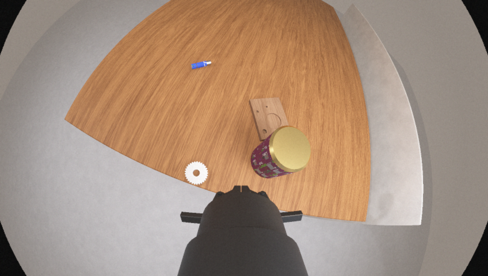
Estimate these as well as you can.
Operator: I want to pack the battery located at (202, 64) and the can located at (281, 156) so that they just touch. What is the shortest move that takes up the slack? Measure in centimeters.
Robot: 23.7
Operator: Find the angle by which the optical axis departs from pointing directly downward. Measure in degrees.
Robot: 23
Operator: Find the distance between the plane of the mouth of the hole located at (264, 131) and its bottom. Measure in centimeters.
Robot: 0.6
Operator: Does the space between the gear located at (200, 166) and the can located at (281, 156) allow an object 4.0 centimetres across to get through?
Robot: yes
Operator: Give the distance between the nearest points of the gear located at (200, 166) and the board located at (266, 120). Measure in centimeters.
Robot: 12.5
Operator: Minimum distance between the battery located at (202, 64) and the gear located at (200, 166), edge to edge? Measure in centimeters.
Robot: 22.9
